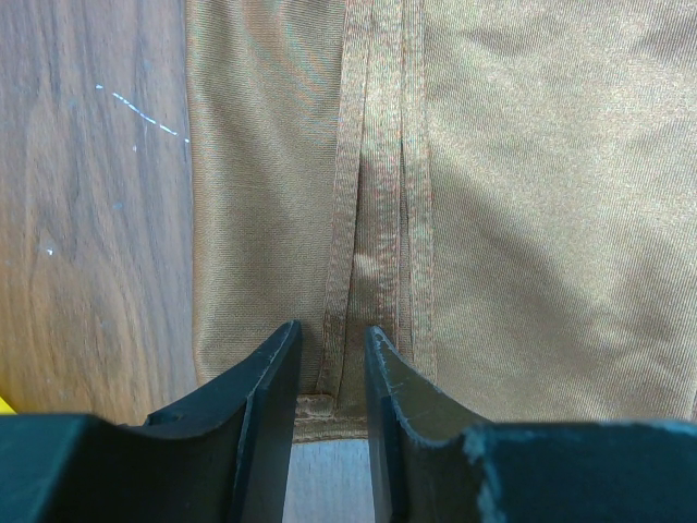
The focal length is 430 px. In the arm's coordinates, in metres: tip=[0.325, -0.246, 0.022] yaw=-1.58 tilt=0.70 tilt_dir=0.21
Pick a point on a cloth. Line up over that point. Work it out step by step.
Cloth: pixel (459, 174)
Going straight down, the gripper lands at: (332, 335)
Error right in the picture ≈ 0.040 m
Error up in the picture ≈ 0.055 m
Picture right, in the arm's axes = (cos(yaw), sin(yaw)) = (cos(-1.58), sin(-1.58)) = (-0.009, -1.000)
Picture up, in the arm's axes = (-sin(yaw), cos(yaw)) = (1.000, -0.009)
Move = error right × picture right + error up × picture up = 0.040 × (-0.009, -1.000) + 0.055 × (1.000, -0.009) = (0.055, -0.040) m
Target = tip + move = (0.325, -0.246) + (0.055, -0.040) = (0.380, -0.286) m
Length of the move = √(0.055² + (-0.040)²) = 0.068 m
Lined up before the move (within 0.02 m)? 0.068 ≥ 0.02, so no
